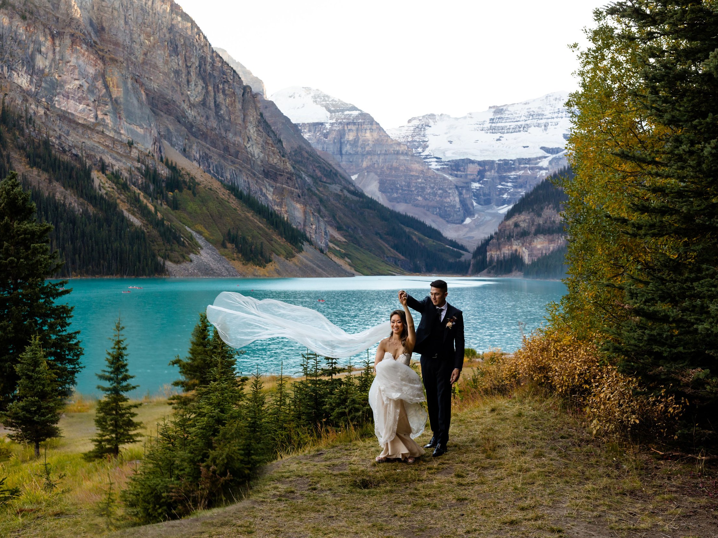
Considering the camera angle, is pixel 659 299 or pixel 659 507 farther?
pixel 659 299

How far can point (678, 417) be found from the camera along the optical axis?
830 cm

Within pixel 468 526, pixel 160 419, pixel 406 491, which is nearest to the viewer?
pixel 468 526

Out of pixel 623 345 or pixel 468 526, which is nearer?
pixel 468 526

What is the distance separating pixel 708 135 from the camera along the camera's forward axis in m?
7.41

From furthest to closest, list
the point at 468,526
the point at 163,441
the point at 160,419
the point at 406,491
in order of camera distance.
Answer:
1. the point at 160,419
2. the point at 163,441
3. the point at 406,491
4. the point at 468,526

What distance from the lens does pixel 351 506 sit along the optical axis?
6691mm

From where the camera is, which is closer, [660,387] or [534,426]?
[660,387]

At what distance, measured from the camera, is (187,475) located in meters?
7.75

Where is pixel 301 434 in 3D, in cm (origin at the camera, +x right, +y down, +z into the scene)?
(-125, 359, 1141)

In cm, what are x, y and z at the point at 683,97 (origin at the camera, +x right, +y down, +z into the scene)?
(457, -242, 758)

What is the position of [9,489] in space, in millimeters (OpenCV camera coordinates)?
(-6338, 3995, 9358)

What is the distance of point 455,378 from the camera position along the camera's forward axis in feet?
25.9

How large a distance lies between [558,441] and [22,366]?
588 inches

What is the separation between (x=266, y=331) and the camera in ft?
32.0

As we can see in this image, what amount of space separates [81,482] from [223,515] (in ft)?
22.7

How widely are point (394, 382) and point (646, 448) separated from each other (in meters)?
4.19

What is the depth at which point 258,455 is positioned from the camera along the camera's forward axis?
8382 mm

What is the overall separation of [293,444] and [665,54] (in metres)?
9.63

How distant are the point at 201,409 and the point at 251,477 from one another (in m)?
1.45

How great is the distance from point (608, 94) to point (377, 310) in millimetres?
59069

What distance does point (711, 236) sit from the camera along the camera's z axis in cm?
768

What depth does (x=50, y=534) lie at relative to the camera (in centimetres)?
706
